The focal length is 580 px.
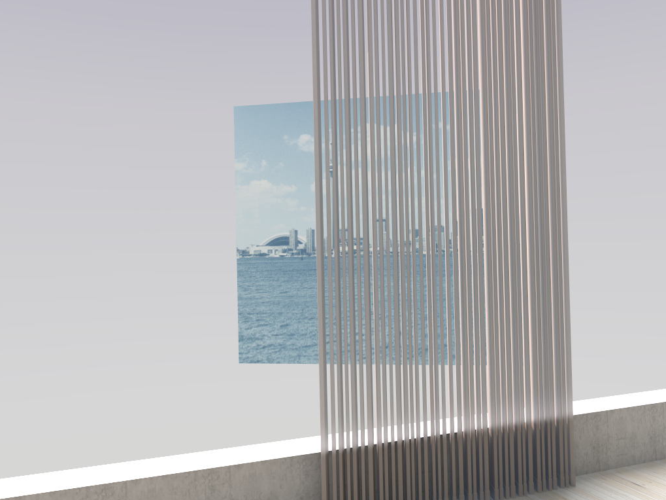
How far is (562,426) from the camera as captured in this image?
7.77ft

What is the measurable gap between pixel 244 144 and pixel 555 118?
31797 millimetres

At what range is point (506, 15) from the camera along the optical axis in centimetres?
232

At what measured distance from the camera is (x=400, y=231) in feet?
7.04

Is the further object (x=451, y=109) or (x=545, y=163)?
(x=545, y=163)

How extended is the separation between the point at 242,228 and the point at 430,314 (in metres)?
31.5

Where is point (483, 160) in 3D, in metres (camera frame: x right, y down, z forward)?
(0.60, -0.36, 2.31)

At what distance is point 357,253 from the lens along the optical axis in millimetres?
2072

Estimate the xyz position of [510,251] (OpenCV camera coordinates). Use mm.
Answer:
(715, 7, 2331)

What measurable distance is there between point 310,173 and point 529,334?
3061cm

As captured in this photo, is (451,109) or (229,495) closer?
(229,495)

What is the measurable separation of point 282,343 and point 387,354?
594cm

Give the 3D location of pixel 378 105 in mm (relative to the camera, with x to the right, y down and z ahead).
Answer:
(164, -528, 2113)

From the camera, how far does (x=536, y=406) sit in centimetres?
233

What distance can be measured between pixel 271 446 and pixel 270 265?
30812 mm

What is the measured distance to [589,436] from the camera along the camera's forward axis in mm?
2520

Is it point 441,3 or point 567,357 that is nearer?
point 441,3

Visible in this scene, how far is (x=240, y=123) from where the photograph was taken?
33211mm

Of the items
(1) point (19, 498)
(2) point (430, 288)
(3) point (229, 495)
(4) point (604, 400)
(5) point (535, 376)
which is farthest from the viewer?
(4) point (604, 400)

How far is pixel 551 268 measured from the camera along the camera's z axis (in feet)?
7.93

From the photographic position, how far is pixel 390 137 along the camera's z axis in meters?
2.13

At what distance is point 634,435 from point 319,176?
1872mm

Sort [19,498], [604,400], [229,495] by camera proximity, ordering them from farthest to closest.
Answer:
[604,400], [229,495], [19,498]
